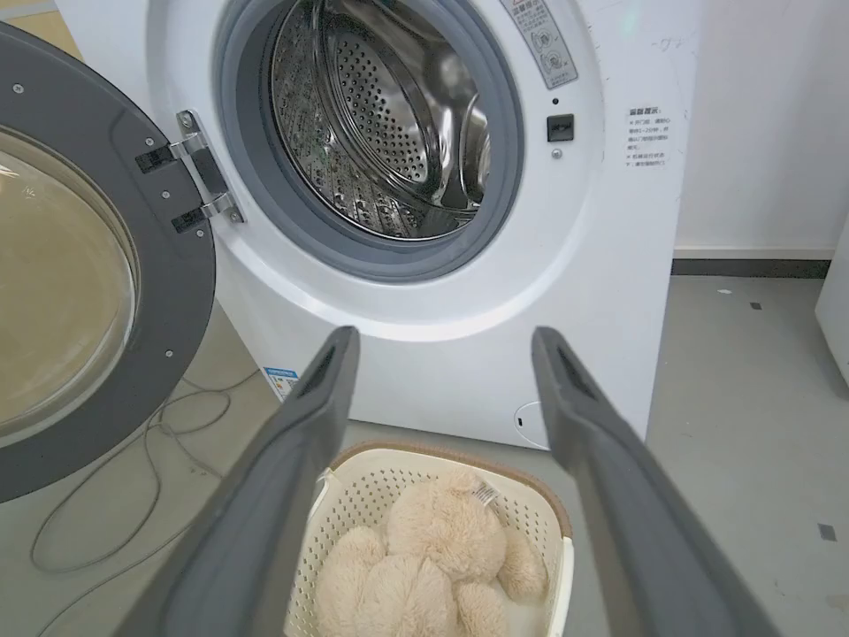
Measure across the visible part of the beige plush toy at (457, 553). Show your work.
Actual size ≈ 24.6 cm
Endpoints: (329, 553), (537, 553)
Apparent size = 537 - 329 = 208 px
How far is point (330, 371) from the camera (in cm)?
9.6
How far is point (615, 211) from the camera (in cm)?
38.3
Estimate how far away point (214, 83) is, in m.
0.462
